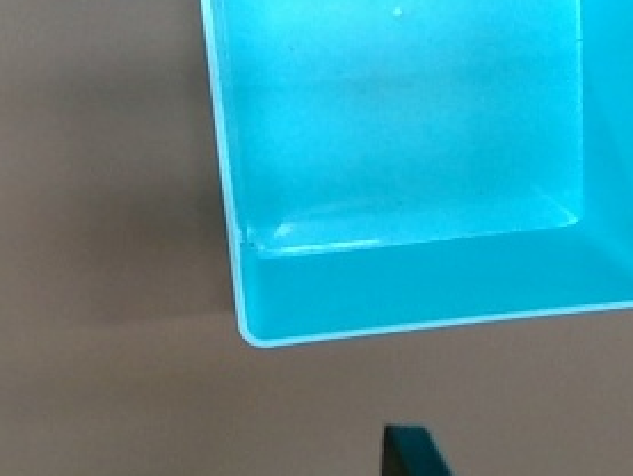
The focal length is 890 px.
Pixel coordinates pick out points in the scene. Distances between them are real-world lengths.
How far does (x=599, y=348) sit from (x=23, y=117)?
413mm

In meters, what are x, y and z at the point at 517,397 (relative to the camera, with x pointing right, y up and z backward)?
(0.135, -0.106, -0.648)

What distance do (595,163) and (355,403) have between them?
22.5cm

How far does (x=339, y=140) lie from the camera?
0.562m

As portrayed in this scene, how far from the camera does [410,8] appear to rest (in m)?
0.537

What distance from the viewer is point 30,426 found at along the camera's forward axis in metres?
0.612

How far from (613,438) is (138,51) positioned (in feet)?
1.391

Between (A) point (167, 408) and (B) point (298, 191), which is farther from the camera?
(A) point (167, 408)

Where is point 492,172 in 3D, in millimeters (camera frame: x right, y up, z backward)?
(110, 43, -582)

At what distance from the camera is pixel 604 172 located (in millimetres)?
552

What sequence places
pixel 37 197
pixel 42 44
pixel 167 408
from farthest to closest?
pixel 167 408
pixel 37 197
pixel 42 44

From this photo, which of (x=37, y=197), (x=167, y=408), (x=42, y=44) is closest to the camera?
(x=42, y=44)

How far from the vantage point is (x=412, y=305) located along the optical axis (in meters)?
0.511

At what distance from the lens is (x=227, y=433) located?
2.075 ft

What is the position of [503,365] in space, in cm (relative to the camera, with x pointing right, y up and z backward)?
(12.4, -8.4, -63.8)

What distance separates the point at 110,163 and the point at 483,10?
24.9 cm

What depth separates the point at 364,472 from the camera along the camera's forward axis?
65.7 cm

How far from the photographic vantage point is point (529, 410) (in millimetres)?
654

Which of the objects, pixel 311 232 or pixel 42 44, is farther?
pixel 311 232

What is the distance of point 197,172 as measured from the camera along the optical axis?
1.837 feet

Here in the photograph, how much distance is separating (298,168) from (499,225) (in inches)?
5.36

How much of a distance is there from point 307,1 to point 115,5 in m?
0.117
